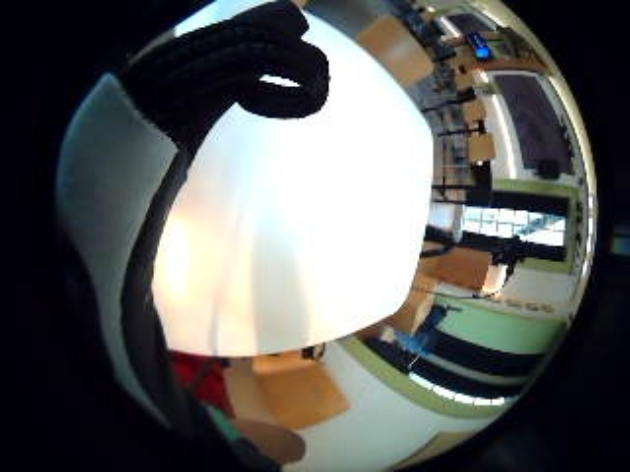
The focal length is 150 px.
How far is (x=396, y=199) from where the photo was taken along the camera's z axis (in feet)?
1.053

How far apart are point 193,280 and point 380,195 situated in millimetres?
346

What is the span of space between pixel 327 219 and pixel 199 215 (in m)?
0.175

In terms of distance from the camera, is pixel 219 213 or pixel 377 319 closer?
pixel 219 213

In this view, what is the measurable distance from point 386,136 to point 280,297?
38.1 cm

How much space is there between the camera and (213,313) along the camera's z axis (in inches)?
6.41

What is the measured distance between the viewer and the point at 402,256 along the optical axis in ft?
1.220

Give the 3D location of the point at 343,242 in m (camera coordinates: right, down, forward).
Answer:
(0.041, 0.027, 0.252)

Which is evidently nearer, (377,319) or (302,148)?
(302,148)

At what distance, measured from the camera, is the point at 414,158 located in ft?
1.163

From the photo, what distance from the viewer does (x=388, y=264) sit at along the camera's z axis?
1.106 ft

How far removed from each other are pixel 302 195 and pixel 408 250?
0.356 m

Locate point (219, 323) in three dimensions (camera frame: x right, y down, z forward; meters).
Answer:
(-0.150, 0.145, 0.168)

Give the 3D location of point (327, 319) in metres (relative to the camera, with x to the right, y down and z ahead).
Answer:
(0.016, 0.183, 0.263)

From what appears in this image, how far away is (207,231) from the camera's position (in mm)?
148

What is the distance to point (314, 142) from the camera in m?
0.200

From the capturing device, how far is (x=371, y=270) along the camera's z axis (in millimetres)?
302

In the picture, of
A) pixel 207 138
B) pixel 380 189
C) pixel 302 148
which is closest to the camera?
pixel 207 138

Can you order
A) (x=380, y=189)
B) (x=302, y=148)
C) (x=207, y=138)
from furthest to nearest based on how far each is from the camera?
(x=380, y=189), (x=302, y=148), (x=207, y=138)

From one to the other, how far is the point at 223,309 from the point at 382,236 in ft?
1.057

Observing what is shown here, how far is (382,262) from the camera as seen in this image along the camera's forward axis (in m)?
0.322

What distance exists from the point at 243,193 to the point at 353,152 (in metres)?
0.191

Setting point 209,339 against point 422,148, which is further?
point 422,148
